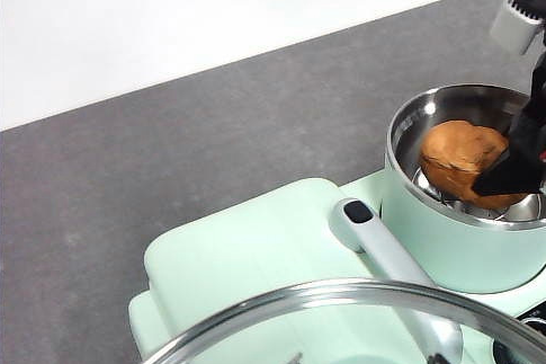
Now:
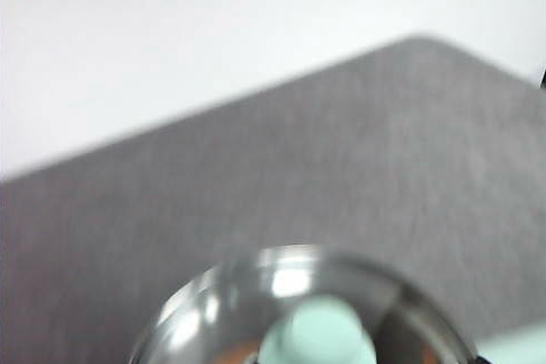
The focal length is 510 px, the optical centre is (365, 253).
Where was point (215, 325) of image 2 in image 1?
[431, 114]
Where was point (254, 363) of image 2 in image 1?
on the gripper
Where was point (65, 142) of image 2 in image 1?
[304, 33]
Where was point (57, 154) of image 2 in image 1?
[297, 42]
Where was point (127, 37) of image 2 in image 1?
out of view
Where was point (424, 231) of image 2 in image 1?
out of view
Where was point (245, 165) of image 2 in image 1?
[428, 58]
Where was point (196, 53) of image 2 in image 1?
out of view
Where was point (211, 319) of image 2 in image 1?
[429, 110]
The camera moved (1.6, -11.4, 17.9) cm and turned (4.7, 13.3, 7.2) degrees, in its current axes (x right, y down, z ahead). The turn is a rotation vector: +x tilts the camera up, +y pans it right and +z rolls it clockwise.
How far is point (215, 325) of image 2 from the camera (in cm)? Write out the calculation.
Same point in image 1: (431, 114)
Lens distortion: small
Without the rotation = (431, 114) rotated by (-4.7, -13.3, -7.2) degrees = (297, 158)
Disparity in y = 158 - 325 = -167 px
Pixels from centre = 158 - 253 = -95 px
Depth = (focal length · move down - pixels from centre · move ahead) / disparity = (510 · (-11.4) - (-95) · 17.9) / (-167) = (-5814 - (-1700.5)) / (-167) = -4113.5 / (-167) = 24.6 cm
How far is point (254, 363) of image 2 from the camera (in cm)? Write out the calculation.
Same point in image 1: it moves with the camera, so can't triangulate
Depth by eye ≈ 11.9 cm
